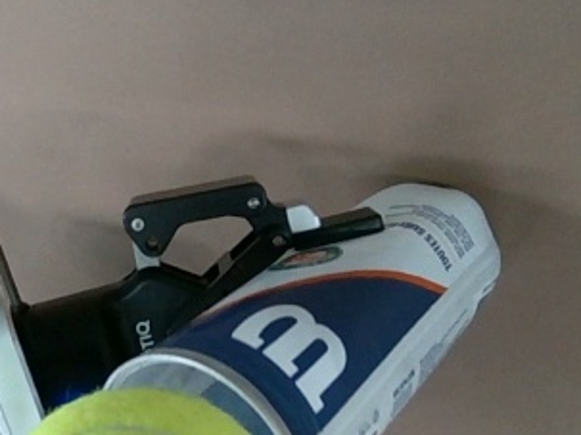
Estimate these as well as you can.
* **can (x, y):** <342, 355>
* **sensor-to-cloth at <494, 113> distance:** Cloth not found.
